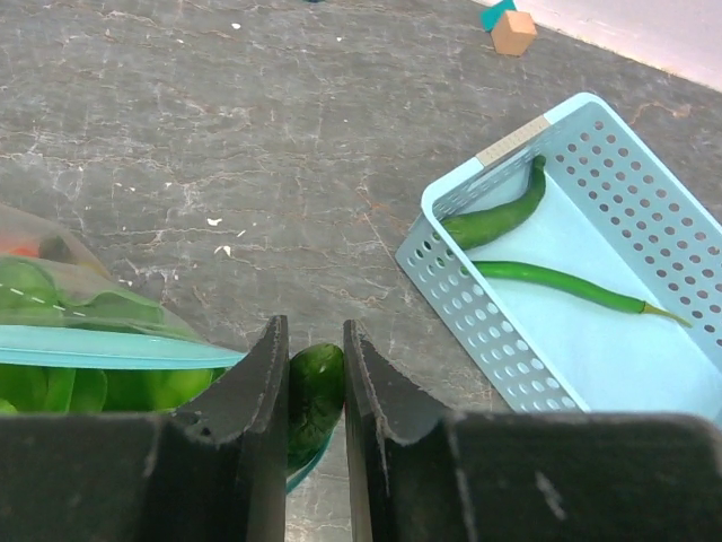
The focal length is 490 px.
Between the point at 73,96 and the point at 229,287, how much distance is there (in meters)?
0.200

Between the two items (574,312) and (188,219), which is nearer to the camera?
(188,219)

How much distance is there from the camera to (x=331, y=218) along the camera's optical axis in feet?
1.294

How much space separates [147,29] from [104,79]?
0.066m

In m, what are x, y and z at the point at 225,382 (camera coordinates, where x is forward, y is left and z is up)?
(0.092, 0.026, -0.021)

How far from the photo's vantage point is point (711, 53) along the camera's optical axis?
600 millimetres

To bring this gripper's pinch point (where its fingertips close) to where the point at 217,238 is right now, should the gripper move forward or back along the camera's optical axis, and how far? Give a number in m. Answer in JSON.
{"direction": "forward", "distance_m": 0.210}

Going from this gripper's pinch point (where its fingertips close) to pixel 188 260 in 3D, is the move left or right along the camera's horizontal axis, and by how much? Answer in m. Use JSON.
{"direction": "left", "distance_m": 0.113}

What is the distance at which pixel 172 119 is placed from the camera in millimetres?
386

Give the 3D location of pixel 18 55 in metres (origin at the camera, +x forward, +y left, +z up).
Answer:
(0.366, 0.272, 0.171)

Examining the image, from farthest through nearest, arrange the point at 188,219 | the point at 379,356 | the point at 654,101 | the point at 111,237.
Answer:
the point at 654,101
the point at 188,219
the point at 111,237
the point at 379,356

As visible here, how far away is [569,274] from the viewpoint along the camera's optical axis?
16.76 inches

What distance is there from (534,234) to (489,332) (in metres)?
0.142

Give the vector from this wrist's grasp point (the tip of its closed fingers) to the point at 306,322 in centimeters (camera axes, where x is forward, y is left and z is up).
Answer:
(20.7, 2.8, -2.0)

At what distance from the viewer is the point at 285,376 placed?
0.339ft

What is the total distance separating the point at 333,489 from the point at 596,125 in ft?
1.164

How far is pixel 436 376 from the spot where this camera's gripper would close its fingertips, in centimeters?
24.0

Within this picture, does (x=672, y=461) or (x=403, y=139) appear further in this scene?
(x=403, y=139)

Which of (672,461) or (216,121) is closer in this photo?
(672,461)

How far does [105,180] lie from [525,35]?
428 mm

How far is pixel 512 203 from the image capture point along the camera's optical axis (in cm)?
41.9

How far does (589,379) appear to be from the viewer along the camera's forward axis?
15.98 inches

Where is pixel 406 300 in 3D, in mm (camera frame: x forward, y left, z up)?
(387, -35, -24)

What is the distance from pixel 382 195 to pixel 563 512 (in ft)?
1.291

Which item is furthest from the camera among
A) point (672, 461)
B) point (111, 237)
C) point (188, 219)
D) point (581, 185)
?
point (581, 185)

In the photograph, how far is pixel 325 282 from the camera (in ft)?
1.222

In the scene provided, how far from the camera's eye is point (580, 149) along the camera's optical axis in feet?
1.450
